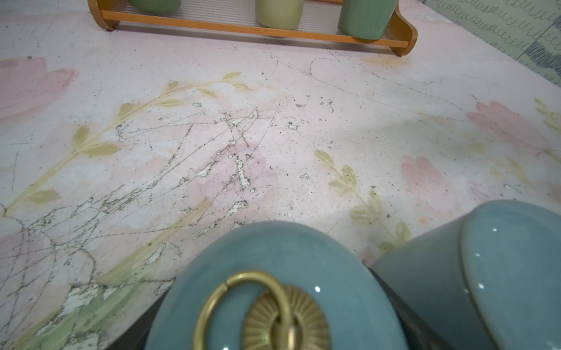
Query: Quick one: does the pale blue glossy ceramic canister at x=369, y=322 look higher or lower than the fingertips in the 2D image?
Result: Lower.
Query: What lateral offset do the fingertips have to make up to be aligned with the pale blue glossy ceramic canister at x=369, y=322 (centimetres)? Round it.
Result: Right: 3 centimetres.
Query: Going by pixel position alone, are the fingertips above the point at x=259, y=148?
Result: No.
